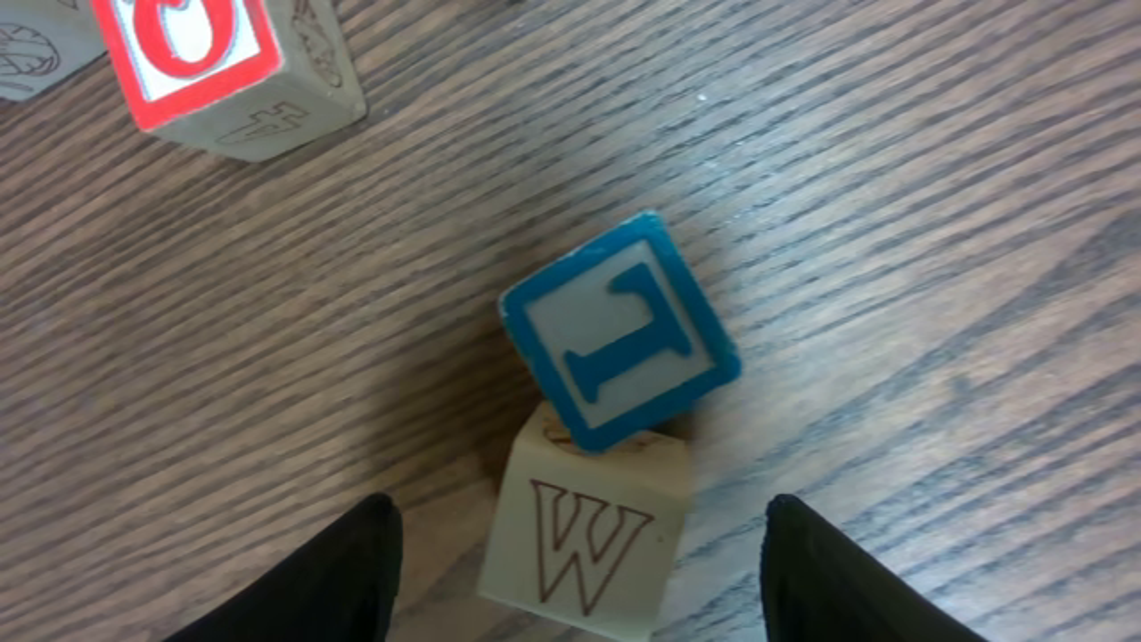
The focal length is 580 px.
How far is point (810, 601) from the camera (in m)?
0.077
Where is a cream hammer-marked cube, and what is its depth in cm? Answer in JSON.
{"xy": [236, 72], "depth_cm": 9.5}
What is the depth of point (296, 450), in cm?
13.3
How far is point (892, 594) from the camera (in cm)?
6.3
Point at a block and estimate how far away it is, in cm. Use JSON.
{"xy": [624, 345], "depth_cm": 9.0}
